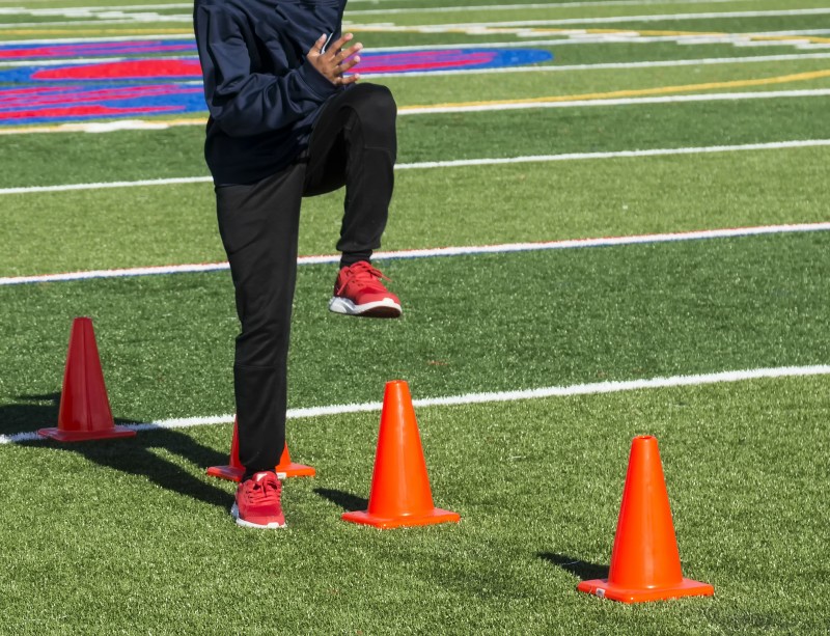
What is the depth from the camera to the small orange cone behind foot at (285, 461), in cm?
1099.0
